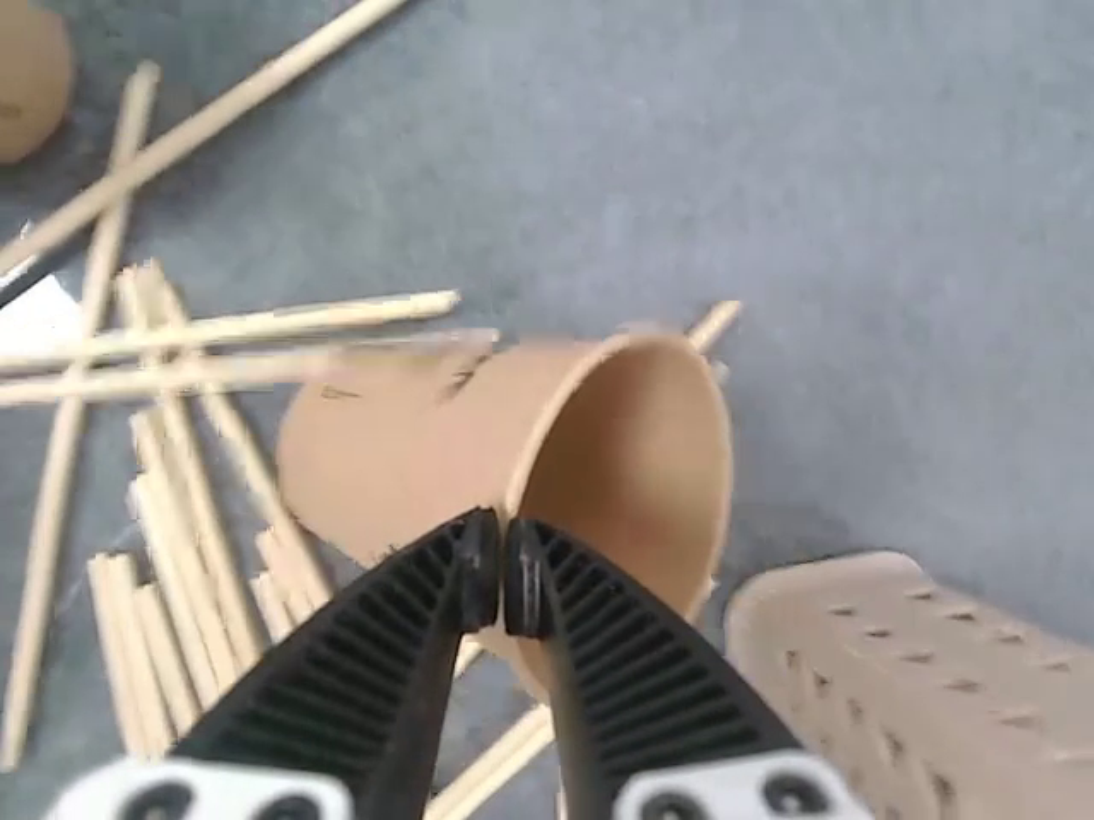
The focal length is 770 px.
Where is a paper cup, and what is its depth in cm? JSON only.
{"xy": [363, 443], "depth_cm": 18.6}
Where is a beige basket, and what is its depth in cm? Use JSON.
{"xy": [951, 709], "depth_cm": 16.6}
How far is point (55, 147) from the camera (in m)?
0.20
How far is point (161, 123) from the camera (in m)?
0.21
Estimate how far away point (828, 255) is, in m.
0.25
